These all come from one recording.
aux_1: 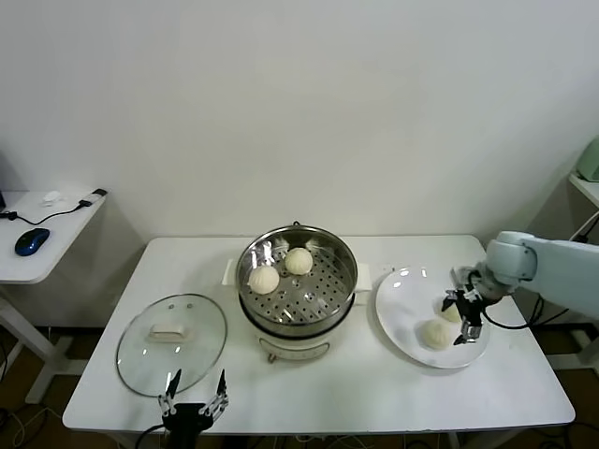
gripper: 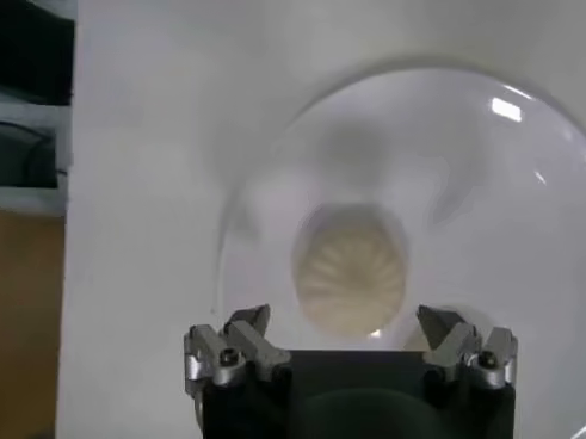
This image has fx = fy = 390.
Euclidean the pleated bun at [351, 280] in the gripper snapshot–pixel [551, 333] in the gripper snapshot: 159 millimetres.
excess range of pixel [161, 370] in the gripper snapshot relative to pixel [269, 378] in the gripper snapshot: 150 millimetres.
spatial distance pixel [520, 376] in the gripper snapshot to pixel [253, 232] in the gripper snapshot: 231 millimetres.
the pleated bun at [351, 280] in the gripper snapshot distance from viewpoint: 288 millimetres.
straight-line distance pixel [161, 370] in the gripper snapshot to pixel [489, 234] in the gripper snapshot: 265 millimetres.
